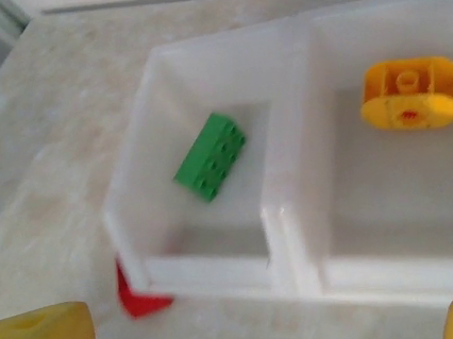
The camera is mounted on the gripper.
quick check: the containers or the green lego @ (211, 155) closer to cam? The containers.
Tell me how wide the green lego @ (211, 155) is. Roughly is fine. Roughly 3 cm.
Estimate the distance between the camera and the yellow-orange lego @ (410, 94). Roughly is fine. Roughly 27 cm.
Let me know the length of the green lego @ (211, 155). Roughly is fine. Roughly 6 cm.
